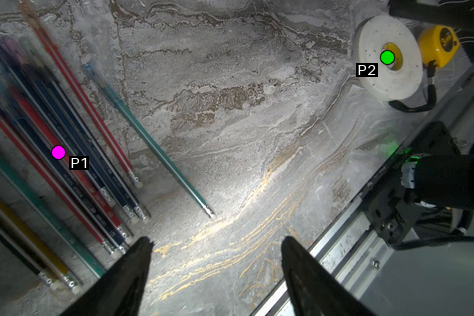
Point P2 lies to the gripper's right.
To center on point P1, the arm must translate left.
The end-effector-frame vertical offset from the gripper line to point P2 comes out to 8.3 centimeters up.
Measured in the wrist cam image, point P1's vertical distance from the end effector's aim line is 1.1 centimeters up.
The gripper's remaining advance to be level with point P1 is 8.3 centimeters.
